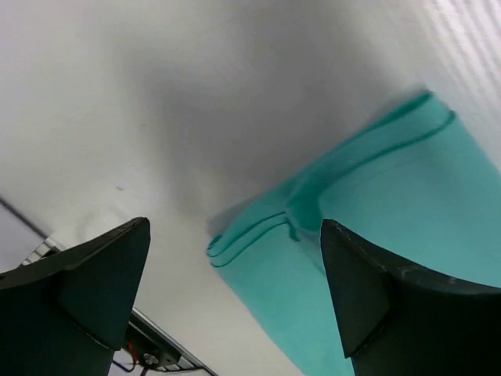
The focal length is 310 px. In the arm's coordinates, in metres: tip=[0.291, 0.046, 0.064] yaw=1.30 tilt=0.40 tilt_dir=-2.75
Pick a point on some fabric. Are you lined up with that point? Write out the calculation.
Fabric: at (411, 184)
Spot straight below the gripper: (258, 172)
Offset right in the image ≈ 0.086 m
Offset up in the image ≈ 0.007 m (measured in the arm's xy plane; from this camera angle, the point appears below the landing spot)
Image right, in the arm's axes = (cos(yaw), sin(yaw)) = (cos(1.30), sin(1.30)) = (0.267, 0.964)
Image up, in the arm's axes = (-sin(yaw), cos(yaw)) = (-0.964, 0.267)
Move = offset right * image right + offset up * image up = 0.086 * (0.267, 0.964) + 0.007 * (-0.964, 0.267) = (0.016, 0.085) m
New position = tip + move = (0.291, 0.046) + (0.016, 0.085) = (0.307, 0.131) m
Length of the move = sqrt(0.016^2 + 0.085^2) = 0.086 m
Lined up (within 0.02 m)? 0.086 >= 0.02, so no
